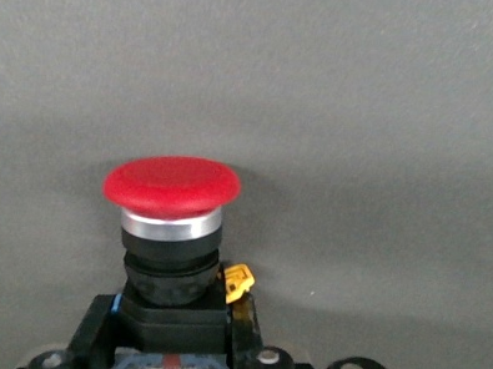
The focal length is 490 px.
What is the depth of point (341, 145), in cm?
15.8
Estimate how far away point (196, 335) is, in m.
0.14
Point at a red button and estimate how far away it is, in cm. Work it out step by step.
Location: (157, 186)
Opposite edges: (104, 187), (239, 187)
Size in pixels = 239 - 104 = 135 px
Real size ≈ 4.0 cm
Depth = focal length * real size / size in pixels = 490 * 4.0 / 135 = 14.5 cm
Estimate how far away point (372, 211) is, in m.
0.16
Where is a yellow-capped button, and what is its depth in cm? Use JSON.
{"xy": [241, 279], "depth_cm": 16.0}
